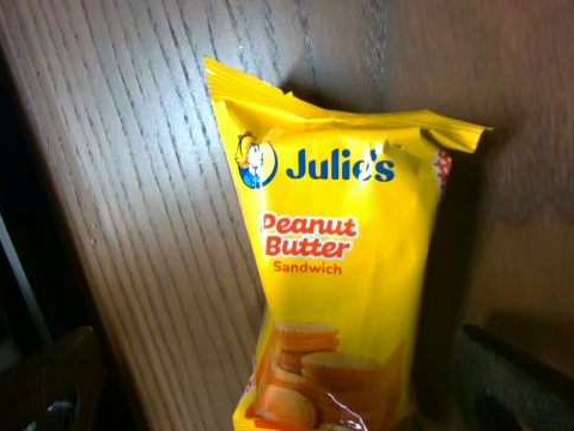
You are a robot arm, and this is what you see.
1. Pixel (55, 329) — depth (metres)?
0.149
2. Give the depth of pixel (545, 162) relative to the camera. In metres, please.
0.096
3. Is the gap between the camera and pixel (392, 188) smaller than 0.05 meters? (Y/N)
N
